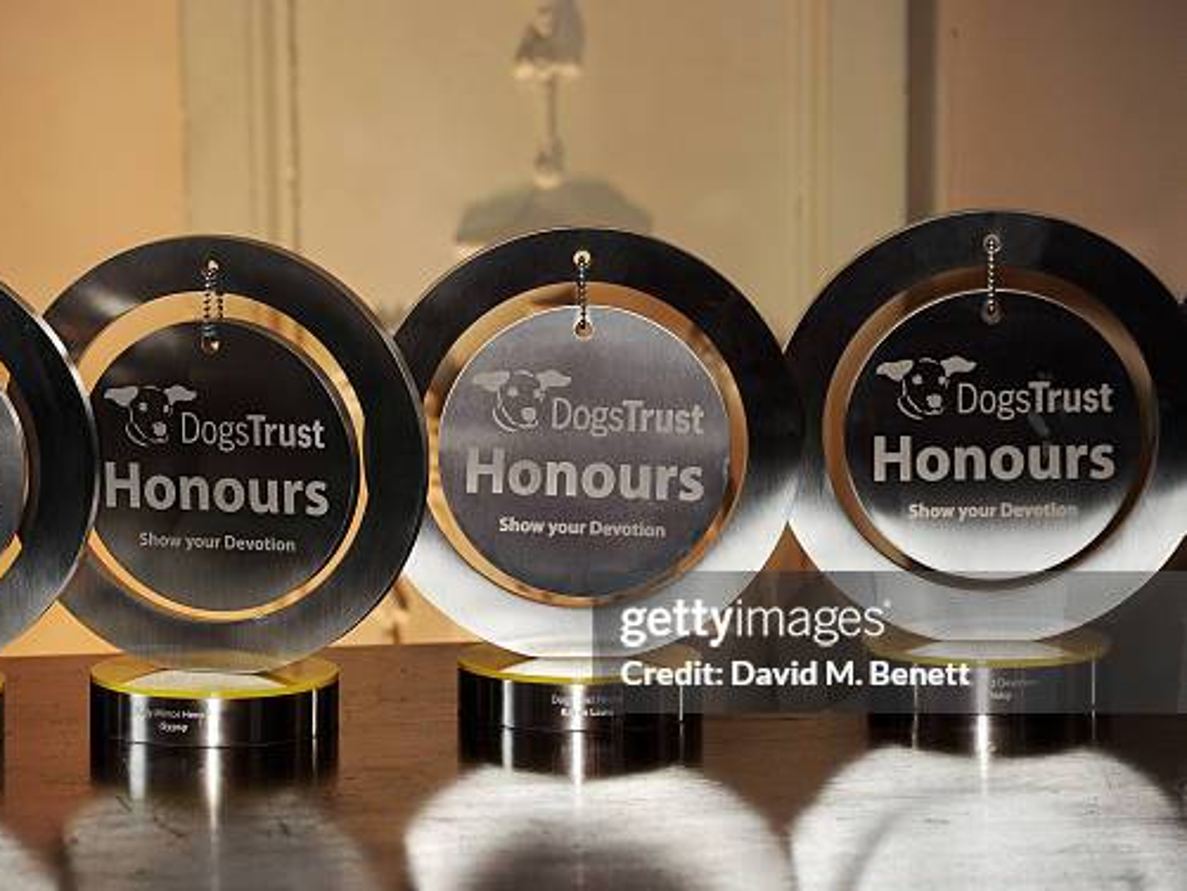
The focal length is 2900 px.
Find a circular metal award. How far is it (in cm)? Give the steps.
Location: (238, 484)
Edge pixels: (228, 745), (238, 242)
Apparent size = √((238 - 228)² + (745 - 242)²) = 503 px
Physical size ≈ 17.4 cm
Depth = focal length × physical size / apparent size = 2900 × 17.4 / 503 = 100.3 cm
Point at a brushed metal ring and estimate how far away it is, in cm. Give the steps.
Location: (377, 449)
Edge pixels: (235, 240), (297, 657)
Apparent size = √((297 - 235)² + (657 - 240)²) = 422 px
Physical size ≈ 14.6 cm
Depth = focal length × physical size / apparent size = 2900 × 14.6 / 422 = 100.3 cm
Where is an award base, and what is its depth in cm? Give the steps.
Location: (212, 704)
Edge pixels: (91, 704), (337, 704)
Apparent size = 337 - 91 = 246 px
Physical size ≈ 8.5 cm
Depth = focal length × physical size / apparent size = 2900 × 8.5 / 246 = 100.2 cm
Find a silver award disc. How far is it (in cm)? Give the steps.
Location: (584, 453)
Edge pixels: (441, 422), (726, 484)
Apparent size = √((726 - 441)² + (484 - 422)²) = 292 px
Physical size ≈ 10.2 cm
Depth = focal length × physical size / apparent size = 2900 × 10.2 / 292 = 101.3 cm
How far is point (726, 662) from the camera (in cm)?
106.6
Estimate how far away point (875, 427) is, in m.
1.02
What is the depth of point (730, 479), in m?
1.02
